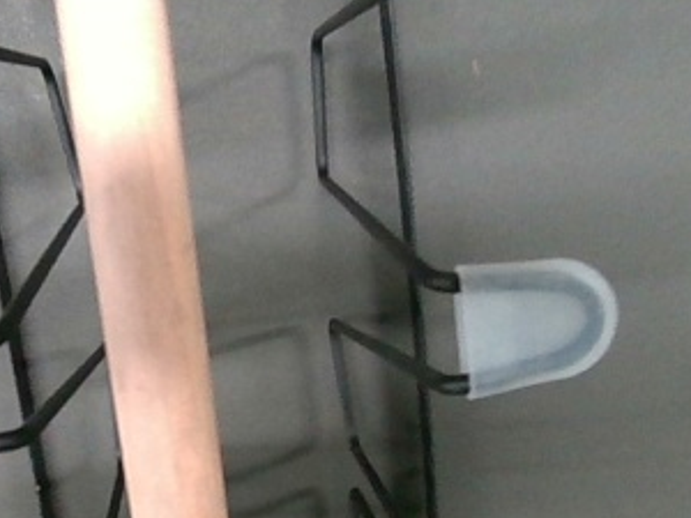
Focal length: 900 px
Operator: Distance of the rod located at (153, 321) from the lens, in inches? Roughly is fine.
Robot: 4 inches
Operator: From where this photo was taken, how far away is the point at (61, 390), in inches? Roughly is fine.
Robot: 11 inches
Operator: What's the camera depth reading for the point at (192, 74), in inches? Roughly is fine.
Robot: 11 inches
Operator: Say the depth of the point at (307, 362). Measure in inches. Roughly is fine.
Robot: 12 inches
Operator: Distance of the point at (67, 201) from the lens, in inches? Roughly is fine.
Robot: 11 inches
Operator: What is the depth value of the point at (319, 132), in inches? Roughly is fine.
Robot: 11 inches
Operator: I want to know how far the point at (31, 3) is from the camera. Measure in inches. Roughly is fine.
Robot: 11 inches
